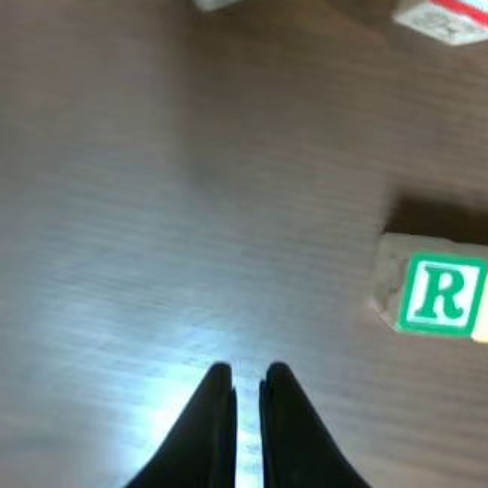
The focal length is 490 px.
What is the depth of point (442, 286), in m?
0.175
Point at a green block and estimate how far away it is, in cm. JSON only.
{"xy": [446, 277], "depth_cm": 17.4}
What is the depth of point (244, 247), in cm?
19.6
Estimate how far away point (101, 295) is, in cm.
19.5
